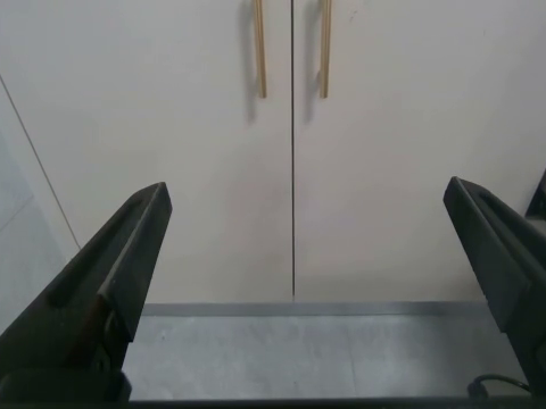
Query: I want the depth gap: how far behind point [189, 44] is point [114, 182] in cm? Reply in plain English.
Result: The depth of point [114, 182] exceeds that of point [189, 44] by 12.7 centimetres.
Query: Straight-line distance, point [114, 182] to point [447, 358] in cm? Reply in plain English.
Result: The direct distance between point [114, 182] and point [447, 358] works out to 74.8 centimetres.
Query: I'd like to know which is nearer the camera: point [300, 333] or point [383, 259]. Reply in plain English.
Result: Of point [300, 333] and point [383, 259], nearest the camera position is point [383, 259].
Query: Report the point-to-point distance between point [189, 44] and point [477, 44]. Measure in cm. Reply in plain English.
Result: The distance separating point [189, 44] and point [477, 44] is roughly 36.8 centimetres.
